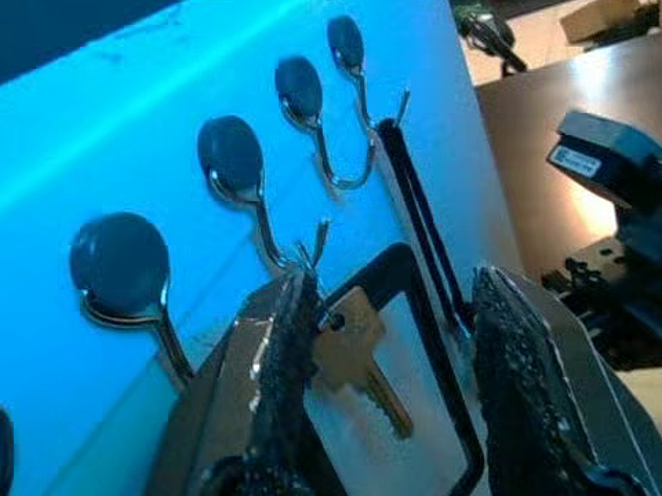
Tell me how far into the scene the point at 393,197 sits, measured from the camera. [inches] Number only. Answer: 6.9
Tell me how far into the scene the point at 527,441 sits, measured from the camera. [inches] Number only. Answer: 3.1
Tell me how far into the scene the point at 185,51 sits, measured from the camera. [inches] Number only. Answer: 4.3
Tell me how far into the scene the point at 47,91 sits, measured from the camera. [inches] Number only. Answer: 3.5
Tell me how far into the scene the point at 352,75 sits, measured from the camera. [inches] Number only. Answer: 6.3
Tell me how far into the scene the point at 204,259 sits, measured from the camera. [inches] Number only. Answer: 4.4
